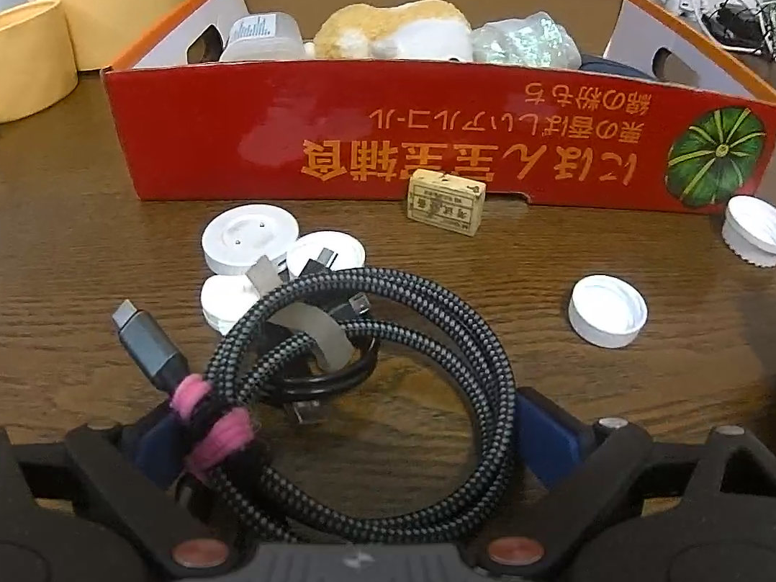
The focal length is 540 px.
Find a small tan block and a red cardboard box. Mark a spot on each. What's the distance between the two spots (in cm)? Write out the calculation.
Small tan block: at (445, 204), depth ≈ 22.4 cm
Red cardboard box: at (436, 142), depth ≈ 22.4 cm
Offset across the image ≈ 2.7 cm
Depth offset = 22.4 − 22.4 = 0.0 cm
Straight-line distance = √(offset across the image² + depth offset²) = √(2.7² + 0.0²) = 2.7 cm
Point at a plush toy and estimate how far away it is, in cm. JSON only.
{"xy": [400, 31], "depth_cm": 28.3}
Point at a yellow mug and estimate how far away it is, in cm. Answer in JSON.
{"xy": [10, 71], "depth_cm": 32.5}
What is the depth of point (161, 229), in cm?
23.7
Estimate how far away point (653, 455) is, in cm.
8.3
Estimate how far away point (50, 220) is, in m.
0.247
